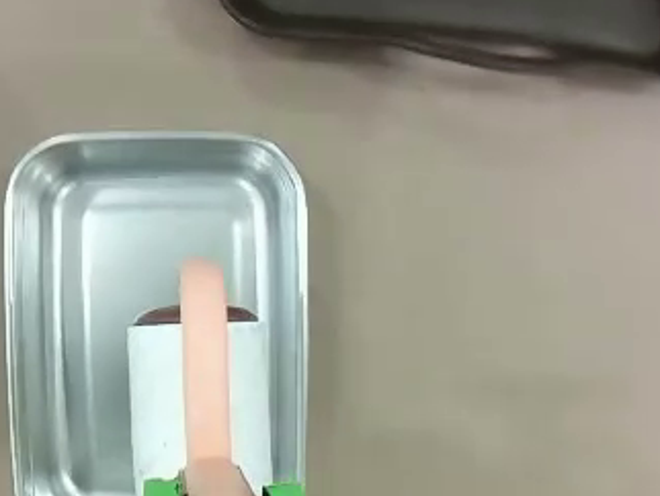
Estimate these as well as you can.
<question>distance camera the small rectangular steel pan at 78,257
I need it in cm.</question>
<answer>~34.6 cm</answer>
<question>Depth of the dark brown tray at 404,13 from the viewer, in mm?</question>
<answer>~378 mm</answer>
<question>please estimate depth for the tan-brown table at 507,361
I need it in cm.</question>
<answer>~38.6 cm</answer>
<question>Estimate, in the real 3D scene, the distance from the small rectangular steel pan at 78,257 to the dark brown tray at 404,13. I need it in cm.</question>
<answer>~20.8 cm</answer>
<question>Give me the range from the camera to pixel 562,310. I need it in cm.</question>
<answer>~39.3 cm</answer>
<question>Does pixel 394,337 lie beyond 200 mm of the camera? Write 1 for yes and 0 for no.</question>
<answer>1</answer>
